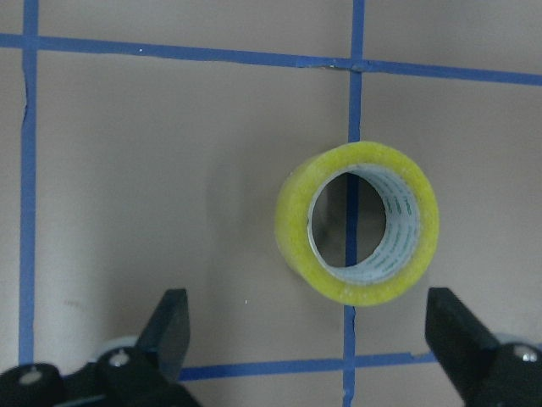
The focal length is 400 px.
Prompt: What is the remaining forward travel for the fingers to reach the tape seen at 383,275 in centimeters? Digits only.
Response: 11.1

Prompt: Does the hand's line of travel pass the tape seen at 383,275 at a distance of 2.8cm or less?
Response: no

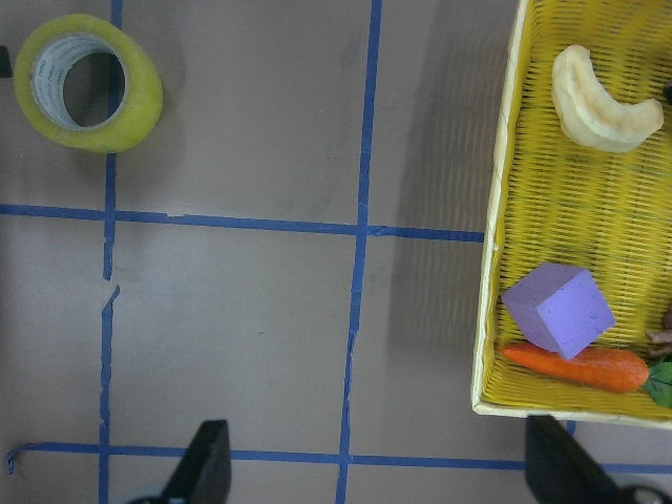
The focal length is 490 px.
Prompt: What is the remaining forward travel for the fingers to reach the tape seen at 66,39 in centimeters? Digits only.
Response: 27.3

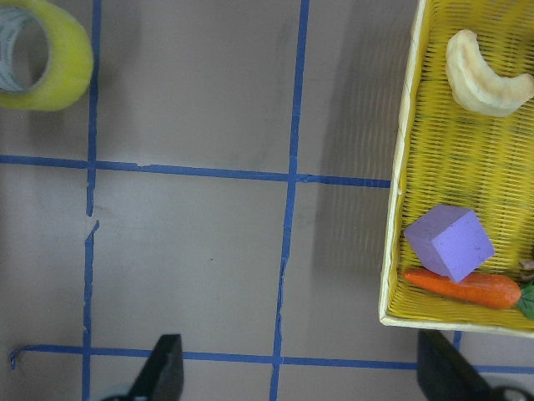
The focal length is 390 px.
Prompt: What is the remaining forward travel for the fingers to reach the tape seen at 63,81 in centimeters? Digits only.
Response: 23.8

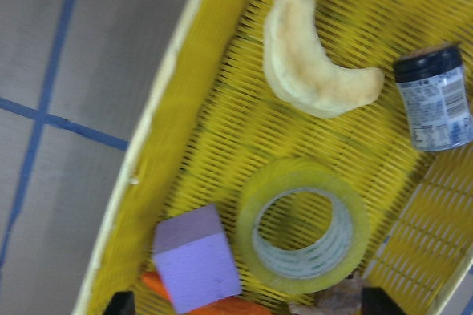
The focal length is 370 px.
Prompt: What is the remaining forward travel for the fingers to reach the tape seen at 311,268 in centimeters? Digits only.
Response: 16.5

